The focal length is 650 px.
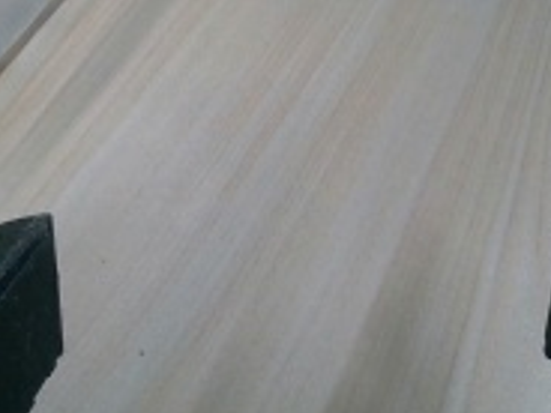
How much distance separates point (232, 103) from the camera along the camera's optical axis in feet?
0.606

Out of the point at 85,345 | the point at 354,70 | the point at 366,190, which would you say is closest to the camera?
the point at 85,345

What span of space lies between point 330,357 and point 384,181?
51mm

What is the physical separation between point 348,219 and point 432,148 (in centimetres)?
3.4

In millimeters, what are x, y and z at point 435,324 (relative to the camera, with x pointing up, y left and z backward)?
(-27, -37, -152)

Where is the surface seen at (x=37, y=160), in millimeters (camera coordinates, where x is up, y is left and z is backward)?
(12, 64, -171)

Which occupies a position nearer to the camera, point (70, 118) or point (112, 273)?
point (112, 273)

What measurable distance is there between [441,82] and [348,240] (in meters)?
0.062

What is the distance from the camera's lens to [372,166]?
175 mm

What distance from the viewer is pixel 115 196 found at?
16.6cm

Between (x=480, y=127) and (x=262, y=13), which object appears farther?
(x=262, y=13)

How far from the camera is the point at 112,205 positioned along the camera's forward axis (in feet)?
0.541

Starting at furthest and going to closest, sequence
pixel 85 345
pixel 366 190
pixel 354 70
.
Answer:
pixel 354 70, pixel 366 190, pixel 85 345

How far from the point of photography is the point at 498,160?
17.8 cm

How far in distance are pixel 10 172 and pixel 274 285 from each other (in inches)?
3.01

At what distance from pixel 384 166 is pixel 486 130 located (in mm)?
32

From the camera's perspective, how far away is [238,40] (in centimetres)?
19.8

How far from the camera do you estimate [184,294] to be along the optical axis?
0.501 feet

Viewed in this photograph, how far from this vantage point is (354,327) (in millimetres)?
150

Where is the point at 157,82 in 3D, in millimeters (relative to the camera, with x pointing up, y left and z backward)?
(36, 34, -188)

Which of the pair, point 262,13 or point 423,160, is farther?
point 262,13

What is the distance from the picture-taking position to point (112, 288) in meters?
0.153

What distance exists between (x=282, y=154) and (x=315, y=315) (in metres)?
0.047
